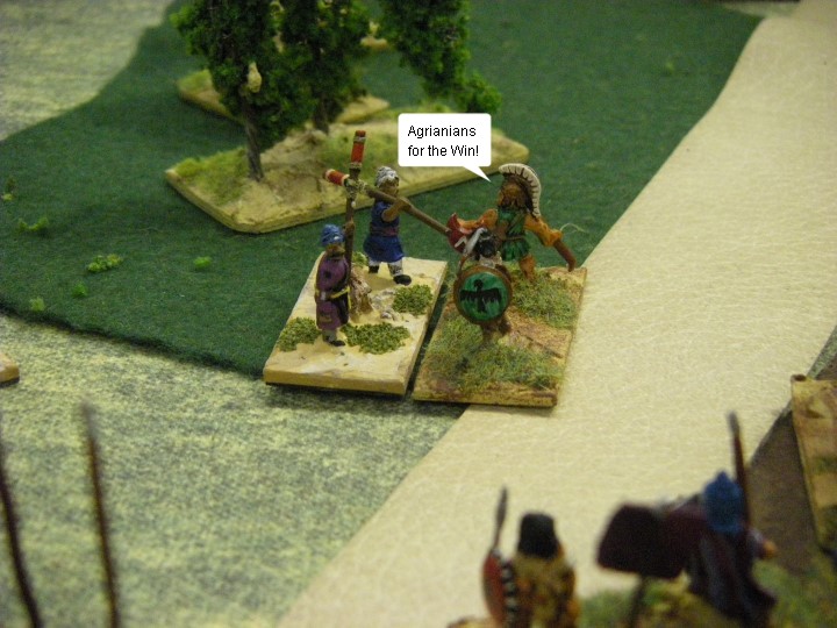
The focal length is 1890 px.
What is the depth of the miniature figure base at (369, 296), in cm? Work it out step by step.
Edge pixels: (365, 131), (266, 383)
True size ≈ 4.0 cm
Size in the image = √((365 − 266)² + (383 − 131)²) = 271 px
Depth = focal length × true size ÷ size in the image = 1890 × 4.0 ÷ 271 = 27.9 cm
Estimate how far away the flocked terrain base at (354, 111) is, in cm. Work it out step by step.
Edge pixels: (176, 84), (379, 114)
True size ≈ 4.0 cm
Size in the image = √((379 − 176)² + (114 − 84)²) = 205 px
Depth = focal length × true size ÷ size in the image = 1890 × 4.0 ÷ 205 = 36.9 cm
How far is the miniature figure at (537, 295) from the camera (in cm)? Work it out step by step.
Edge pixels: (530, 166), (479, 405)
True size ≈ 3.5 cm
Size in the image = √((530 − 479)² + (405 − 166)²) = 244 px
Depth = focal length × true size ÷ size in the image = 1890 × 3.5 ÷ 244 = 27.1 cm
